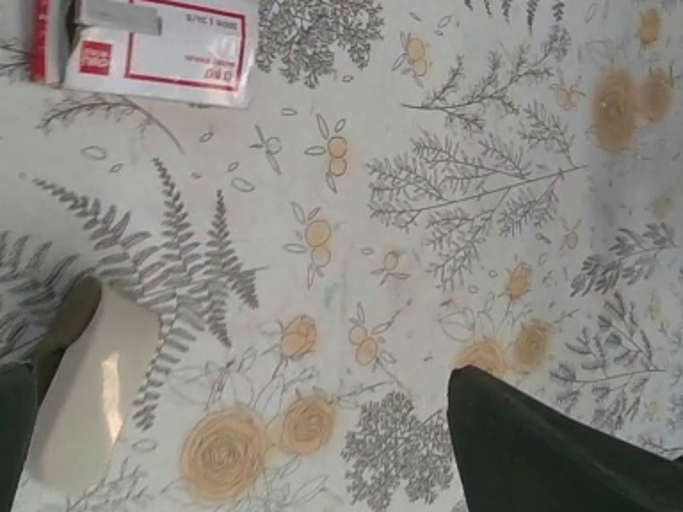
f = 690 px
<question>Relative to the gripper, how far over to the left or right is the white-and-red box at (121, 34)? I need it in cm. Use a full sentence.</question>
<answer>The side-to-side move that centers the gripper on the white-and-red box is 3.8 cm left.</answer>
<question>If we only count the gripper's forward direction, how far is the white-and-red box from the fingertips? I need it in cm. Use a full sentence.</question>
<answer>The remaining forward travel before the fingers are even with the white-and-red box is 12.1 cm.</answer>
